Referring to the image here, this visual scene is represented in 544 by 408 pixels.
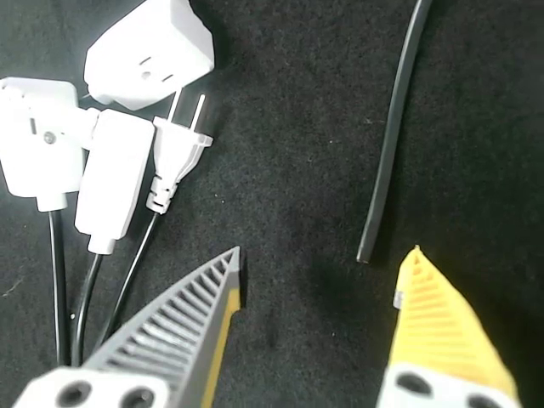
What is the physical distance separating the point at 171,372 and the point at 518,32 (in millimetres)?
144

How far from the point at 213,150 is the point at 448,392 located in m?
0.125

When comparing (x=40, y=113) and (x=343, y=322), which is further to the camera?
(x=40, y=113)

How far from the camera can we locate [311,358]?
141 mm

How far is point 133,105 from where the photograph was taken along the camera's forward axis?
0.176 meters

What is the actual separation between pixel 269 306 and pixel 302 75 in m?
0.092

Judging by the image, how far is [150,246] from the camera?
0.176 metres

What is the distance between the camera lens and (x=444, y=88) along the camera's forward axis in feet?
0.437

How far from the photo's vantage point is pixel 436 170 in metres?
0.131

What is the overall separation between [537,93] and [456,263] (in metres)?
0.059

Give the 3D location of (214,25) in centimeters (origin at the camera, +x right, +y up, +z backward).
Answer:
(-2.2, 7.8, -17.4)

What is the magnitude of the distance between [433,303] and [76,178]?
14.9 cm

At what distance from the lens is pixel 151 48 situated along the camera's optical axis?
0.498ft

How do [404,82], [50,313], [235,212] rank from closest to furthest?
[404,82] < [235,212] < [50,313]

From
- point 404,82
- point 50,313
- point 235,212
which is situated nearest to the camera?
point 404,82

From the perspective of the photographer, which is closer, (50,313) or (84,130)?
(84,130)

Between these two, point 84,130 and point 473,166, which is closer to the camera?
point 473,166

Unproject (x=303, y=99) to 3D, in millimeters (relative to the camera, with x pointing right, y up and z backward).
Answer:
(16, 40, -154)

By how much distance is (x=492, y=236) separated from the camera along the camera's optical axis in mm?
123

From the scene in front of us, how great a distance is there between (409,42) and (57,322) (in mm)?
200

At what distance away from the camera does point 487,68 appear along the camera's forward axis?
0.129 meters

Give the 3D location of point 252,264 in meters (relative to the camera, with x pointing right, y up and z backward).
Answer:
(-0.004, -0.026, -0.154)

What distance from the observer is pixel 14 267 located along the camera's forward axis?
0.690ft
